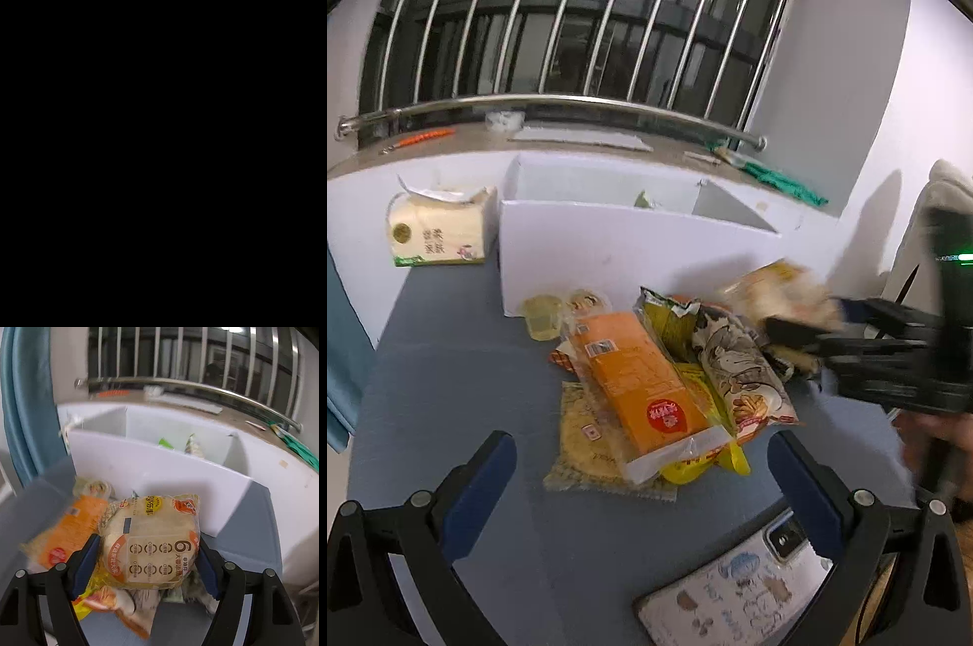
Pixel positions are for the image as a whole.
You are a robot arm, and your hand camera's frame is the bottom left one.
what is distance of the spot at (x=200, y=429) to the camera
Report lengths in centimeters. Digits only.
32.5

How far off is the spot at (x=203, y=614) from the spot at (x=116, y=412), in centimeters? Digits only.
42.7

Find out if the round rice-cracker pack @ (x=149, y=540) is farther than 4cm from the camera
Yes

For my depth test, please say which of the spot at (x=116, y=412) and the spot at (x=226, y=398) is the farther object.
spot at (x=226, y=398)

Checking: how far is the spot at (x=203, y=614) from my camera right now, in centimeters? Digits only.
13.0

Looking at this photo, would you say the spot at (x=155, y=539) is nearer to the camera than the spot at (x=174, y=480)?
Yes

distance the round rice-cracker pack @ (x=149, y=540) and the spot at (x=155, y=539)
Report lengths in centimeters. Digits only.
0.4

